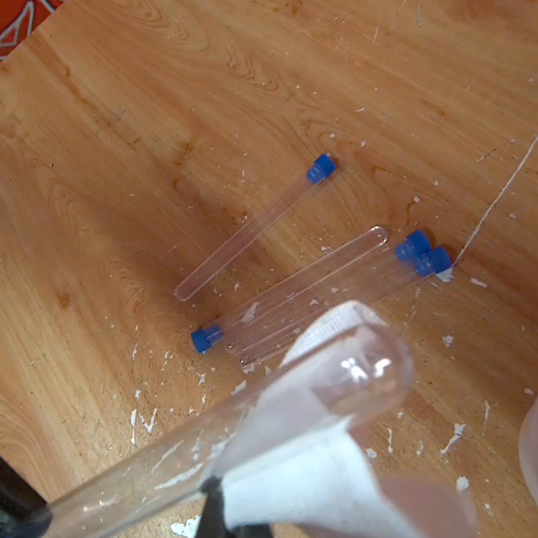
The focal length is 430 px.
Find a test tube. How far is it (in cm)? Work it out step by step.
Position in the image: (320, 170)
Opposite edges: (176, 297), (332, 159)
Span in pixels = √((332 − 176)² + (297 − 159)²) = 208 px
True span ≈ 16.4 cm
Depth = focal length × true span / span in pixels = 430 × 16.4 / 208 = 33.9 cm
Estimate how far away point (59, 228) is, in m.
0.420
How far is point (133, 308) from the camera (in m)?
0.362
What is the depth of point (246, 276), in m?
0.341
